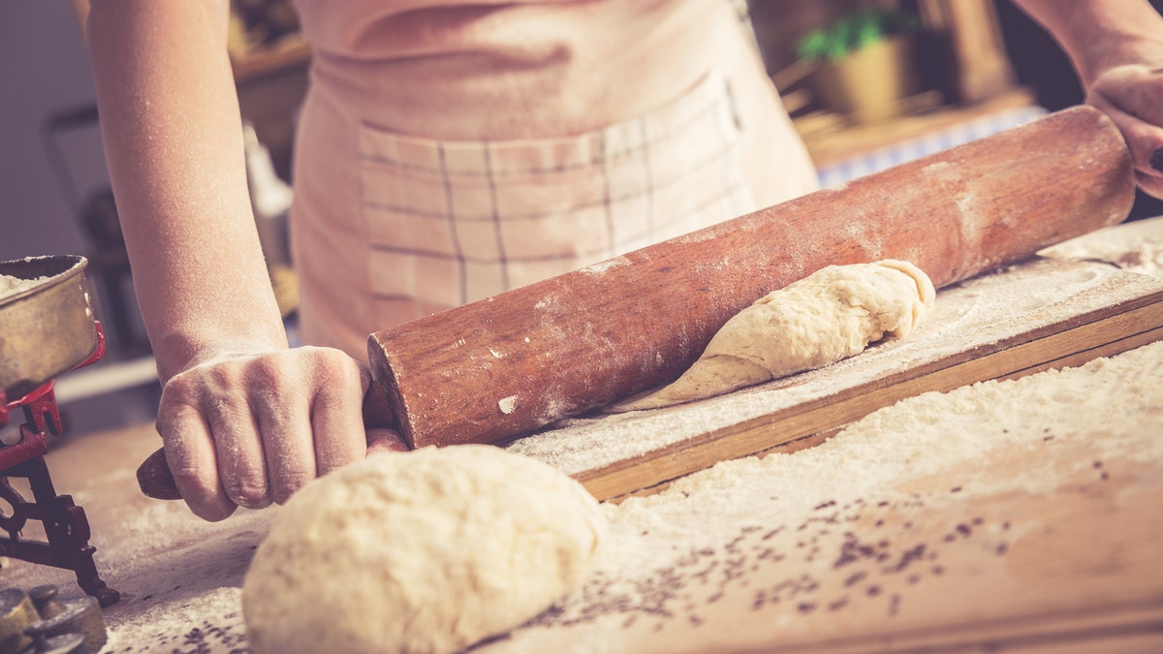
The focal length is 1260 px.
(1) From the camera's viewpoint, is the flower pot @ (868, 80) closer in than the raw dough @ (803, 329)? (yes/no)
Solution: No.
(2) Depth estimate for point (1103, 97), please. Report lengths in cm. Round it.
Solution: Around 56 cm.
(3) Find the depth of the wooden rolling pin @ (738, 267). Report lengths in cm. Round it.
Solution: Around 49 cm.
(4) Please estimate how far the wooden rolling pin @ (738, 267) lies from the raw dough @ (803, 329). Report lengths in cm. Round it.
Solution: Around 4 cm.
